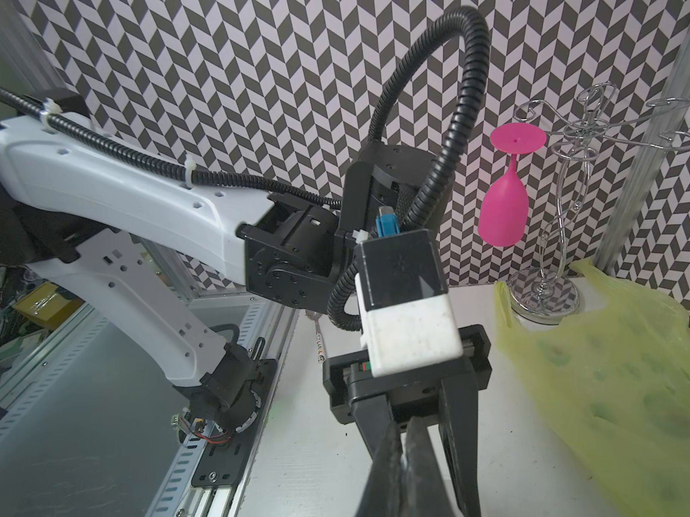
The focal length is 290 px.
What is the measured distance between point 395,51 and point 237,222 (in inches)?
14.78

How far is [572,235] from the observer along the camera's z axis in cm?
56.7

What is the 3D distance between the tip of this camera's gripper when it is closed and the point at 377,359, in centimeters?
2.3

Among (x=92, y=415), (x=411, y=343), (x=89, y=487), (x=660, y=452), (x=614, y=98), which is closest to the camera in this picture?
(x=411, y=343)

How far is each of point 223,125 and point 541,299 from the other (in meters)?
0.684

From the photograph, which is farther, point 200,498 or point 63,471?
point 63,471

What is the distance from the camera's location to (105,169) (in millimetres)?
233

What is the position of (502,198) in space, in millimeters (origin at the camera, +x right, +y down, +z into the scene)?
(248, -87, 426)

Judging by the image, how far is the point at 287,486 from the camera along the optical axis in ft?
1.362

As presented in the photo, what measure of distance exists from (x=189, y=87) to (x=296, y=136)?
0.597ft

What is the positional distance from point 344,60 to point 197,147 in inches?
12.36

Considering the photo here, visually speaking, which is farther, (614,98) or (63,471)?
(63,471)

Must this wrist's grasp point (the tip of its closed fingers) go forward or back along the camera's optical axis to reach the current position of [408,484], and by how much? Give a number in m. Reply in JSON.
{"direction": "back", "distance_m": 0.028}

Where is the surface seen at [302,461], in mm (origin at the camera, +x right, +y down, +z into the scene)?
(-61, 285, 435)

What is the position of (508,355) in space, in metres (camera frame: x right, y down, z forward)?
(0.302, 0.167, 0.488)

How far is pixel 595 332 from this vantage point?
46.1 centimetres

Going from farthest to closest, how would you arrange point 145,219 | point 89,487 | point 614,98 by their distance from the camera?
point 89,487, point 614,98, point 145,219

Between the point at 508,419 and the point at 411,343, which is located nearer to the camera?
the point at 411,343

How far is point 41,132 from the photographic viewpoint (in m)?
0.243

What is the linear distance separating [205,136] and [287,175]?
15.4 centimetres

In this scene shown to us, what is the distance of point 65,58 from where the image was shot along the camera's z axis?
54.2cm

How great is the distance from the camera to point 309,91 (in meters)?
0.496

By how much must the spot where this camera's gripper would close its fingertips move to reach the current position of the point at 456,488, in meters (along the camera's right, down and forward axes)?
(0.037, 0.045, 0.032)

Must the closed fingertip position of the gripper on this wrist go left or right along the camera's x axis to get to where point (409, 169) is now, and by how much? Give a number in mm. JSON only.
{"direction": "right", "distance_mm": 25}

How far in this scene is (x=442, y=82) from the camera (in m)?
0.451

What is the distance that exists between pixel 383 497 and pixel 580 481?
0.470 metres

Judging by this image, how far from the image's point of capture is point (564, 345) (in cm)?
46.7
